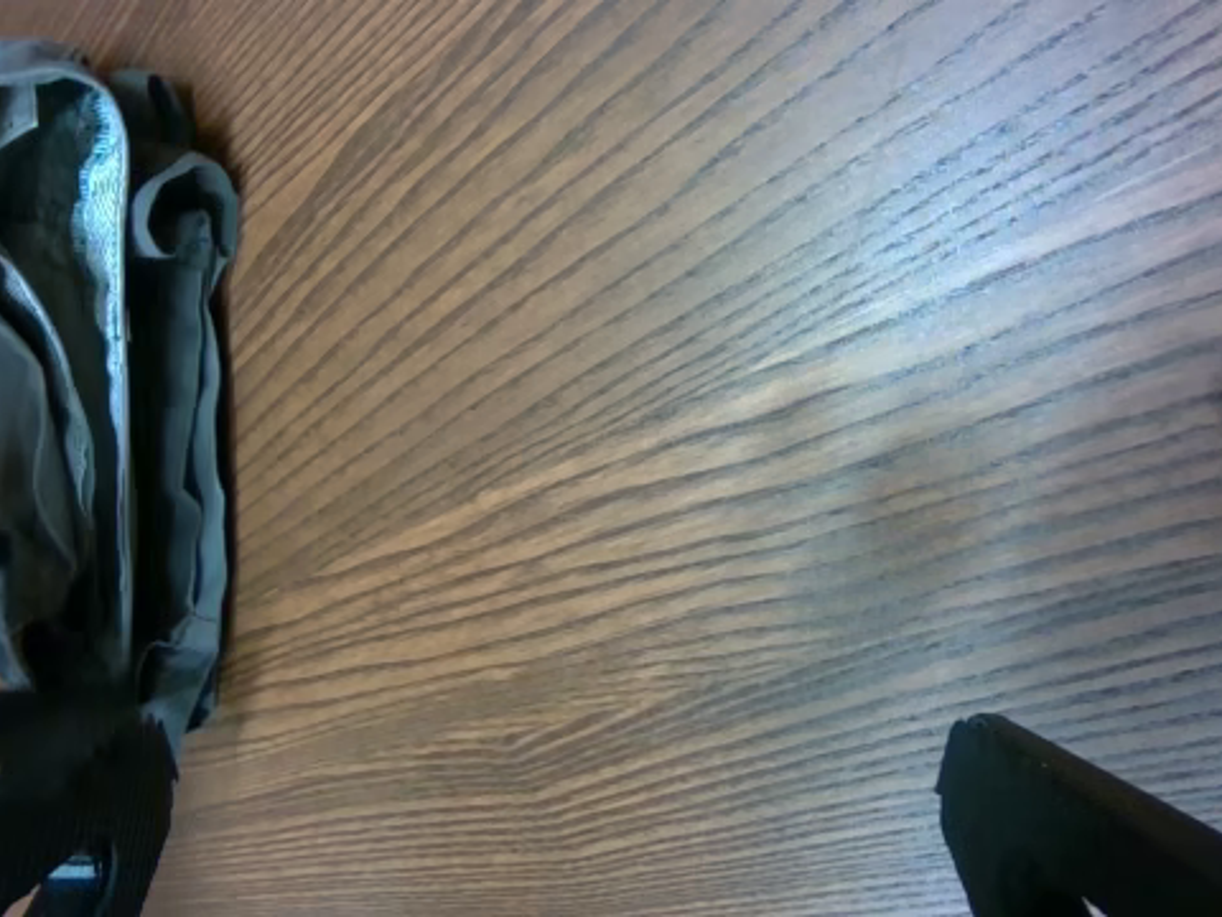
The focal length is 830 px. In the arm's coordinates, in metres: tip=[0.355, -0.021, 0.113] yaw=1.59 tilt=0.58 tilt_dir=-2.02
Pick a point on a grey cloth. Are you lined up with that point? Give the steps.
Grey cloth: at (16, 215)
Going straight down, the gripper lands at: (817, 519)
Gap right in the picture ≈ -0.264 m
Gap up in the picture ≈ 0.082 m
Picture right, in the arm's axes = (cos(yaw), sin(yaw)) = (cos(1.59), sin(1.59)) = (-0.019, 1.000)
Picture up, in the arm's axes = (-sin(yaw), cos(yaw)) = (-1.000, -0.019)
Move = gap right × picture right + gap up × picture up = -0.264 × (-0.019, 1.000) + 0.082 × (-1.000, -0.019) = (-0.077, -0.266) m
Goal = tip + move = (0.355, -0.021) + (-0.077, -0.266) = (0.278, -0.287) m
Distance to move = √((-0.077)² + (-0.266)²) = 0.277 m
Lined up (within 0.02 m)? 0.277 ≥ 0.02, so no
